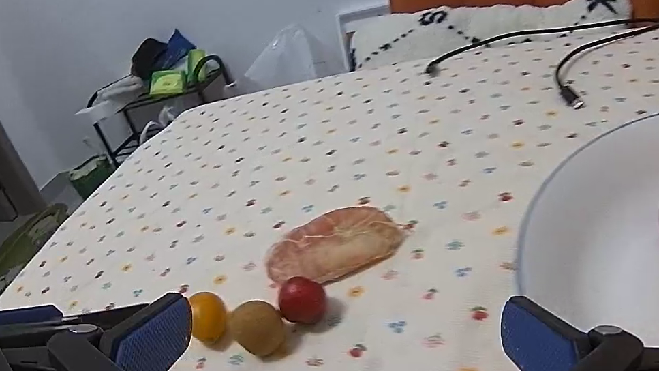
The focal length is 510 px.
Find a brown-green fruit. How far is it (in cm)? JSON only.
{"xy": [259, 329], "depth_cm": 22.5}
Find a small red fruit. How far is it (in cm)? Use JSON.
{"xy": [300, 298], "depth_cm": 23.4}
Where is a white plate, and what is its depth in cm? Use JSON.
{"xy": [595, 255], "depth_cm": 20.3}
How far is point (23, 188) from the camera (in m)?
2.410
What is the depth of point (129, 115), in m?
2.091
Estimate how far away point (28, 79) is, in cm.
228.4
